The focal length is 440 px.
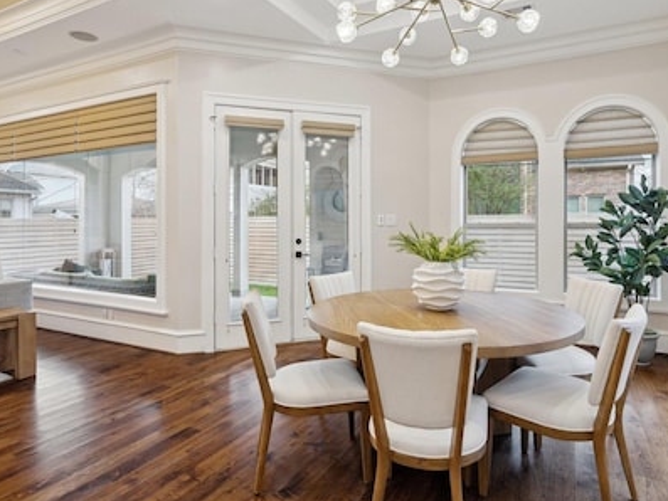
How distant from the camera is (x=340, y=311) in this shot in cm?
232

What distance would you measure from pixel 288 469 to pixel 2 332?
9.28 ft

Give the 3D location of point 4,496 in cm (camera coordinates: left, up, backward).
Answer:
(141, -106, -213)

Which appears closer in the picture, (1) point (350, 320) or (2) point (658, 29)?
(1) point (350, 320)

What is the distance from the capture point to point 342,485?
6.84 feet

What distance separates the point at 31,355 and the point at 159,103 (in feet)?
7.66

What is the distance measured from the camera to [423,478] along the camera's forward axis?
2.07 metres

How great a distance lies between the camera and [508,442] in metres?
2.41

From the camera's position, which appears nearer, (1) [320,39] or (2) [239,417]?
(2) [239,417]

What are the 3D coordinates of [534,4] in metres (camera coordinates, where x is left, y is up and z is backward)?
(-1.59, 1.95, -3.24)

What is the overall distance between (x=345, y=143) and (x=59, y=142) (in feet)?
10.2

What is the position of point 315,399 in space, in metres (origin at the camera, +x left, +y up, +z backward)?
(0.07, -0.65, -2.01)

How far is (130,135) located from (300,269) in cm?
210

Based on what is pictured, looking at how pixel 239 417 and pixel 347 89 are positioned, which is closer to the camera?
pixel 239 417

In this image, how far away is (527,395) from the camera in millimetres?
1861

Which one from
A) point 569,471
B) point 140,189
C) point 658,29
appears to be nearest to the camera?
point 569,471

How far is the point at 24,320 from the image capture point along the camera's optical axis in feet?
11.9

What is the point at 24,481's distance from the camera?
224cm

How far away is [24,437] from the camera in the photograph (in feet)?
8.74

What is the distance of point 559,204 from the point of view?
404 centimetres

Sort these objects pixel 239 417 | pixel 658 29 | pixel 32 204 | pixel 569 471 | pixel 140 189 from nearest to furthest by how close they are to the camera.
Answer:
pixel 569 471, pixel 239 417, pixel 658 29, pixel 140 189, pixel 32 204

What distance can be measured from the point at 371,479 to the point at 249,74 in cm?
354

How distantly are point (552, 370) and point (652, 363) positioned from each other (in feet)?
6.38
